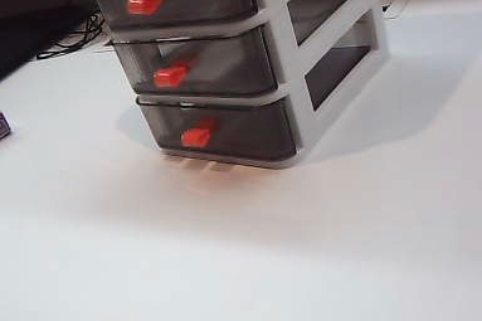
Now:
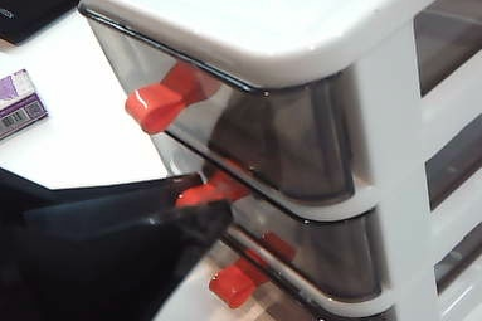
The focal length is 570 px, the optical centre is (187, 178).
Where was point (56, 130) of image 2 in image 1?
[22, 138]
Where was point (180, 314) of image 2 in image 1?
[160, 183]
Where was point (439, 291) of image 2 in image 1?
[314, 109]
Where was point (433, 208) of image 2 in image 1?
[298, 45]
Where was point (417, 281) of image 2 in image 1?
[298, 83]
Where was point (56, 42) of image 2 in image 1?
out of view
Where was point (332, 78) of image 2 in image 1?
out of view
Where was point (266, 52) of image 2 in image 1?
out of view
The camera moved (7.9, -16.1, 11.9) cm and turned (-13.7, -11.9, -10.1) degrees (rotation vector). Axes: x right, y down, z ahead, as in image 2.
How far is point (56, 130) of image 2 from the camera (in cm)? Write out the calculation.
Same point in image 1: (22, 138)
Lens distortion: small
With the camera's turn undone = (22, 138) rotated by (13.7, 11.9, 10.1) degrees = (161, -19)
Parallax in y = -19 - 130 = -149 px
Pixels from centre = -19 - 178 = -197 px
Depth = (focal length * move down - pixels from centre * move ahead) / parallax = (570 * (-16.1) - (-197) * 11.9) / (-149) = (-9177 - (-2344.3)) / (-149) = -6832.7 / (-149) = 45.9 cm
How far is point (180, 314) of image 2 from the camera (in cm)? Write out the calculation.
Same point in image 1: (160, 183)
Lens distortion: small
With the camera's turn undone = (160, 183) rotated by (13.7, 11.9, 10.1) degrees = (292, 49)
Parallax in y = 49 - 314 = -265 px
Pixels from centre = 49 - 178 = -129 px
Depth = (focal length * move down - pixels from centre * move ahead) / parallax = (570 * (-16.1) - (-129) * 11.9) / (-265) = (-9177 - (-1535.1)) / (-265) = -7641.9 / (-265) = 28.8 cm
